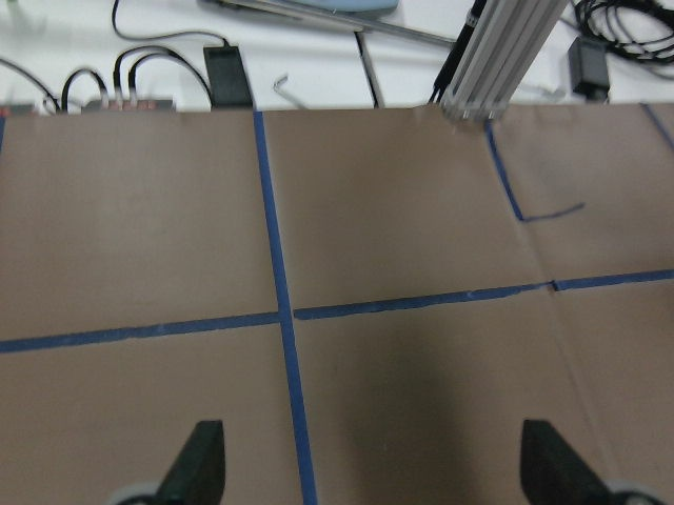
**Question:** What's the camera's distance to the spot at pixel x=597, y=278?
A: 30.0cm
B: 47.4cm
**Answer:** B

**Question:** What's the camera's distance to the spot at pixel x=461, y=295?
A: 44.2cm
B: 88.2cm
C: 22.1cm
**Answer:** A

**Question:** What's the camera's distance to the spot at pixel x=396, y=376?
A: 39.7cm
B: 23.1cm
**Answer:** A

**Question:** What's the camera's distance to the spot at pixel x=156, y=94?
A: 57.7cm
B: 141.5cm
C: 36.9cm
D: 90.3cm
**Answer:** A

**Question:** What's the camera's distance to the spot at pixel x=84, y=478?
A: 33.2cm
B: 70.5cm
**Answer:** A

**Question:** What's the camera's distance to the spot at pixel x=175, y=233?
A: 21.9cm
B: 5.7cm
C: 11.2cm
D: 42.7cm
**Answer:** D

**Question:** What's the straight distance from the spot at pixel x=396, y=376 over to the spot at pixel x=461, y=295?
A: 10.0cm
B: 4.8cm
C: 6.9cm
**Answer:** A

